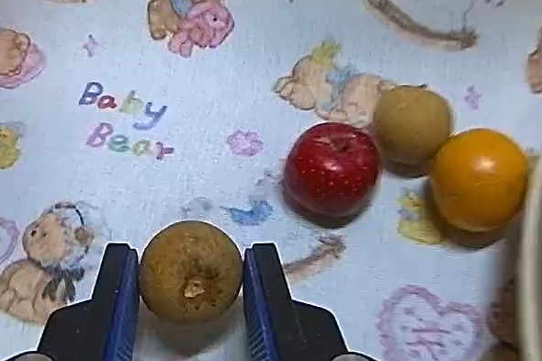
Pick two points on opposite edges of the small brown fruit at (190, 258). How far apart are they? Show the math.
Actual size ≈ 2.2 cm
Edge pixels: (190, 221), (190, 321)
Size in the image = 321 − 221 = 100 px
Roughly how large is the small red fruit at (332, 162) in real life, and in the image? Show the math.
Actual size ≈ 2.5 cm
Edge pixels: (322, 215), (341, 123)
Size in the image = √((341 − 322)² + (215 − 123)²) = 94 px
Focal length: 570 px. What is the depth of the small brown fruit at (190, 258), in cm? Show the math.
Distance = focal length × actual size / size in the image = 570 × 2.2 / 100 = 12.5 cm
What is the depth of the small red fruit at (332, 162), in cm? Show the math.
Distance = focal length × actual size / size in the image = 570 × 2.5 / 94 = 15.2 cm
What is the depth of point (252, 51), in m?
0.186
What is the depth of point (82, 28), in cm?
19.9
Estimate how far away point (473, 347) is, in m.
0.124
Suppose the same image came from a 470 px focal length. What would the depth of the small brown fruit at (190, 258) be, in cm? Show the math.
Distance = focal length × actual size / size in the image = 470 × 2.2 / 100 = 10.3 cm
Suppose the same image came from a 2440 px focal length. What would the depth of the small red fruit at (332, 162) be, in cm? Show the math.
Distance = focal length × actual size / size in the image = 2440 × 2.5 / 94 = 64.9 cm
